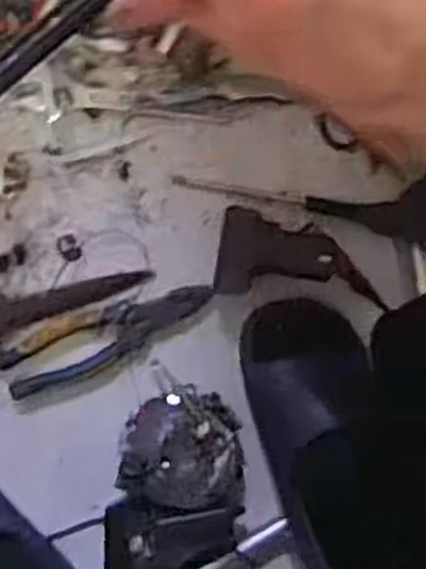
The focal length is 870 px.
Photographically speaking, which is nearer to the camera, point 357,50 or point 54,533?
point 357,50

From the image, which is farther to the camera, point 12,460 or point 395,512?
point 12,460

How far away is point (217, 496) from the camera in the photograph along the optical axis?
79.4 cm

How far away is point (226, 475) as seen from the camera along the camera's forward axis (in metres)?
0.797

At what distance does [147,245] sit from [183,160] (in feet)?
0.275

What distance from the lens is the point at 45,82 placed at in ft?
2.534

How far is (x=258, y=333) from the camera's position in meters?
0.794

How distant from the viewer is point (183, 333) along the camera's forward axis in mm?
808

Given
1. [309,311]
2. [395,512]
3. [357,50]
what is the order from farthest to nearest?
[309,311] → [395,512] → [357,50]

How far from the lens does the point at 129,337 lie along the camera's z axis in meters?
0.797

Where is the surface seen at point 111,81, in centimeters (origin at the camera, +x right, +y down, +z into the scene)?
(-9.0, -18.0, 77.7)

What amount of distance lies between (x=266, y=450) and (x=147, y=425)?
11.8 cm

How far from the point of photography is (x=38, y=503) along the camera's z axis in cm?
80.1

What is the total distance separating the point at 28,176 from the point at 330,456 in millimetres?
362

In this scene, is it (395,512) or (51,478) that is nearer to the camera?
(395,512)

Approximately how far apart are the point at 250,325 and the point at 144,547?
23.3 cm

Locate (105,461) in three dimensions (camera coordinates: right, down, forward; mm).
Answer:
(-99, 164, 806)

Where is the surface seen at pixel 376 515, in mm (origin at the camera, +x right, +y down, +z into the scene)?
(130, 184, 694)

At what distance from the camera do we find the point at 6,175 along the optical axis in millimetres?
782

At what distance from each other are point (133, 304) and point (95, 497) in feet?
0.608

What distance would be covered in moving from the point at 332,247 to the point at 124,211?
193mm

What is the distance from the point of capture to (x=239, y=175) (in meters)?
0.793

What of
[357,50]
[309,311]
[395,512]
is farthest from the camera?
[309,311]
